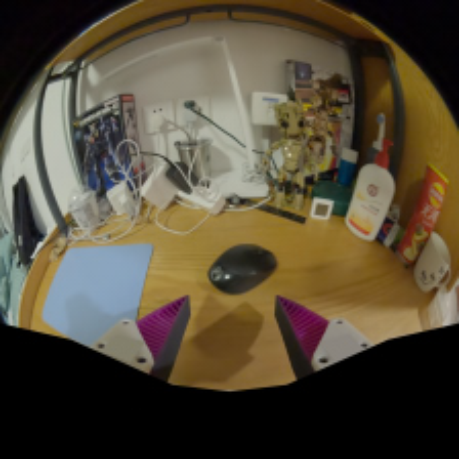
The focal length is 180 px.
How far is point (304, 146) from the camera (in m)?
0.372
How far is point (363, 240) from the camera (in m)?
0.287
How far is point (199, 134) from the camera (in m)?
0.433
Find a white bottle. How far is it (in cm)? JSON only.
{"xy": [376, 187], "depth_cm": 22.6}
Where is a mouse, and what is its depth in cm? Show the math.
Pixel: (240, 269)
Endpoints: (225, 251), (257, 283)
Apparent size = √((257 − 225)² + (283 − 251)²) = 45 px
Physical size ≈ 6.0 cm
Distance from the camera = focal length × physical size / apparent size = 180 × 6.0 / 45 = 24.0 cm
